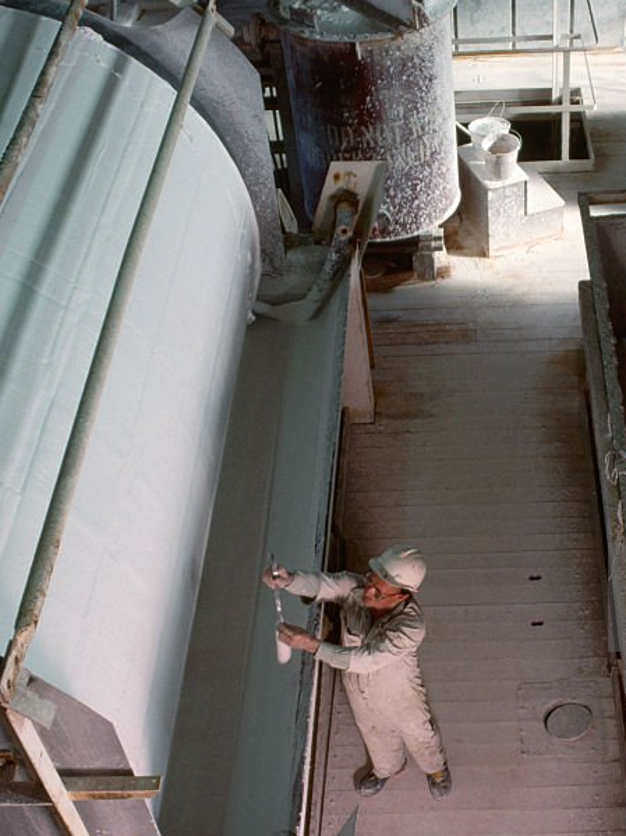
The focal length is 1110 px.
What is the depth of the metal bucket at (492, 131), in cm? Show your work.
Opposite edges: (468, 130), (510, 130)
Actual size ~ 29.2 cm
Size in pixels = 510 - 468 = 42 px
Distance from the camera = focal length * actual size / size in pixels = 1110 * 29.2 / 42 = 771.7 cm
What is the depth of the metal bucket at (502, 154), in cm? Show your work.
Opposite edges: (502, 133), (502, 181)
Actual size ~ 32.0 cm
Size in pixels = 181 - 133 = 48 px
Distance from the camera = focal length * actual size / size in pixels = 1110 * 32.0 / 48 = 740.0 cm
